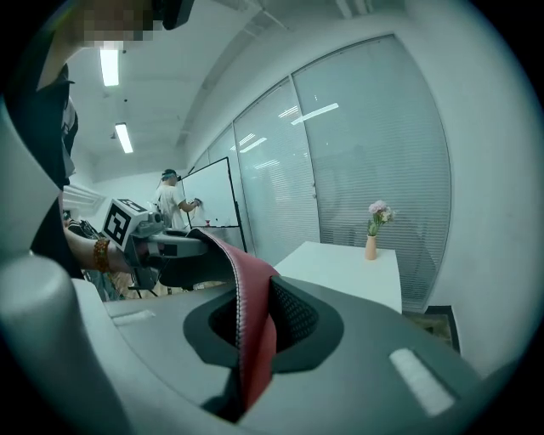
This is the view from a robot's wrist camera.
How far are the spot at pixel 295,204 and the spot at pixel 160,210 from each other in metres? It comes to 1.62 m.
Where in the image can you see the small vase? 372,246
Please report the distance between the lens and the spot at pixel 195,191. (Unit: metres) Its depth is about 2.03 m.
